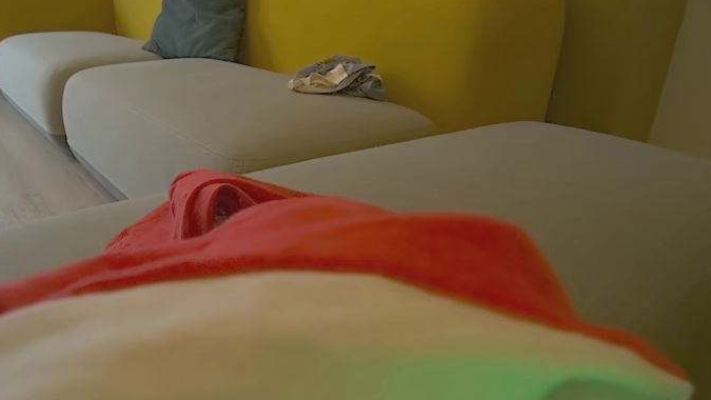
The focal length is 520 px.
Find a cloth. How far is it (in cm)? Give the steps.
Position in the image: (342, 75)
Endpoints: (297, 71), (381, 80)
Apparent size = √((381 - 297)² + (80 - 71)²) = 84 px
Real size ≈ 19.1 cm
Depth = focal length · real size / apparent size = 520 · 19.1 / 84 = 118.2 cm
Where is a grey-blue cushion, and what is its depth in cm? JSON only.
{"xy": [198, 25], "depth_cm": 168.6}
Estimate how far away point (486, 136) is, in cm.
89.7
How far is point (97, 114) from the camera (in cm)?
132.8
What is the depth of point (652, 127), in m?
1.29
